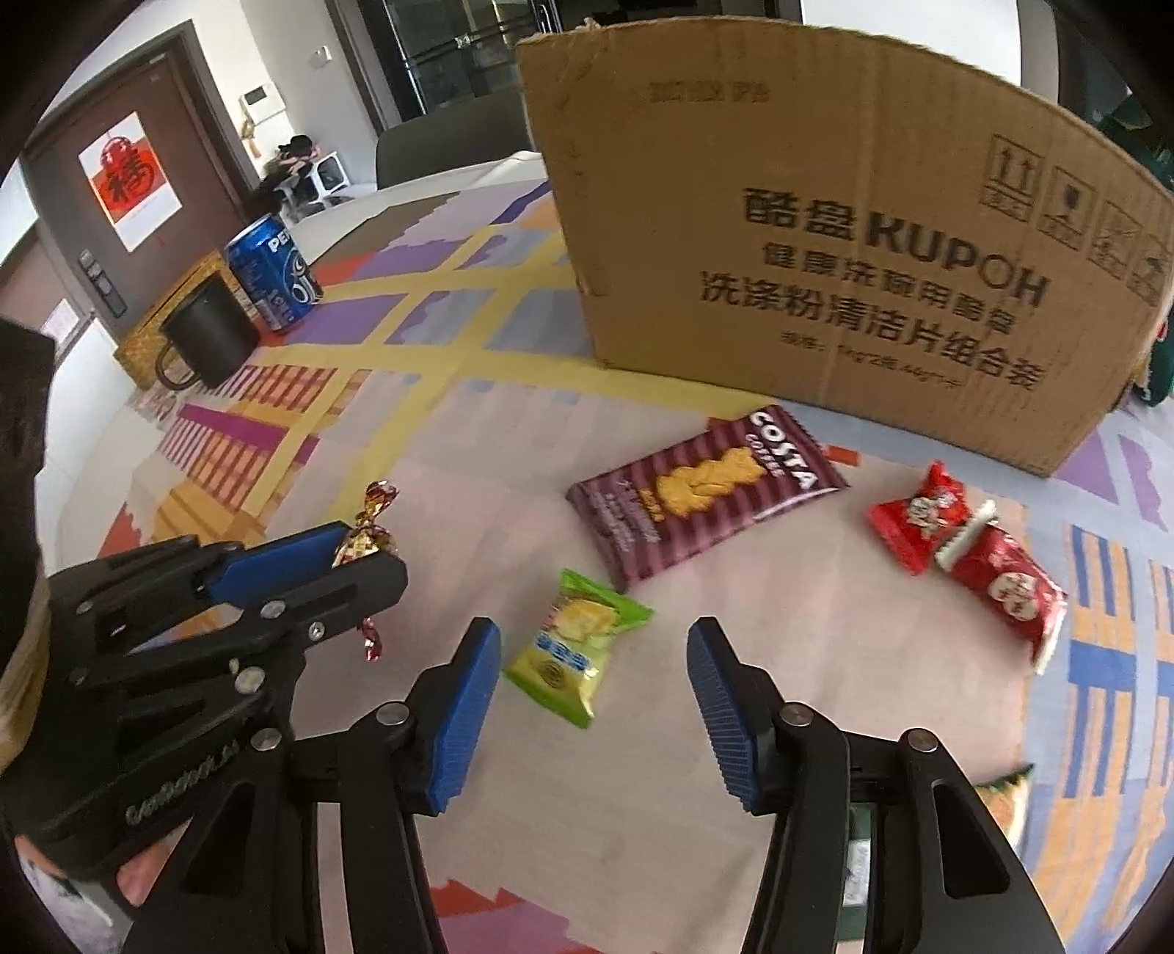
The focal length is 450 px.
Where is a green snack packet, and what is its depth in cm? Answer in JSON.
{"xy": [560, 667], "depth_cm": 12.6}
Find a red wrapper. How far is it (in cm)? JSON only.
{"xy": [915, 525], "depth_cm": 12.4}
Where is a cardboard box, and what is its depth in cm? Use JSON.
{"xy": [853, 223], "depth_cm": 9.6}
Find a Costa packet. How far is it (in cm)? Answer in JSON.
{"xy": [670, 505], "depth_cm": 15.0}
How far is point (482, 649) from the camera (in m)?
0.104
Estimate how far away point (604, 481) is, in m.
0.160
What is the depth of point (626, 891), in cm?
9.5
